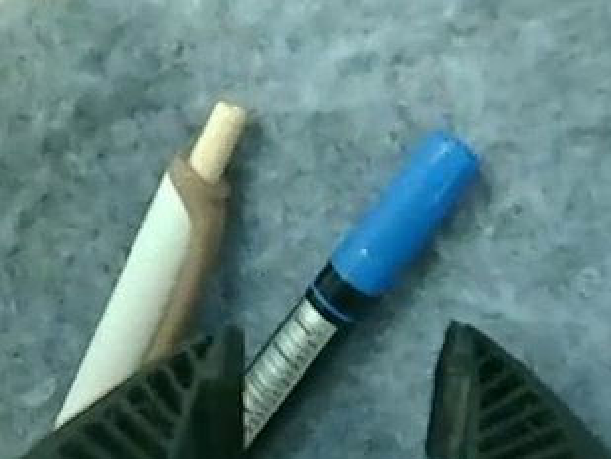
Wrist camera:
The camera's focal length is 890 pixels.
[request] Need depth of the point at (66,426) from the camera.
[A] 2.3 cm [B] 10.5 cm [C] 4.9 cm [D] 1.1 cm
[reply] B
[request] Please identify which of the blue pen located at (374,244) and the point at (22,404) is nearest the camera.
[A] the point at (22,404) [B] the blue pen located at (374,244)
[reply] B
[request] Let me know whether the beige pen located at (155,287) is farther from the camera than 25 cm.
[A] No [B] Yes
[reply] A
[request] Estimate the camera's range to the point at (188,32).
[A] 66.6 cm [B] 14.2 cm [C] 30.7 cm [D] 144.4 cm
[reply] B
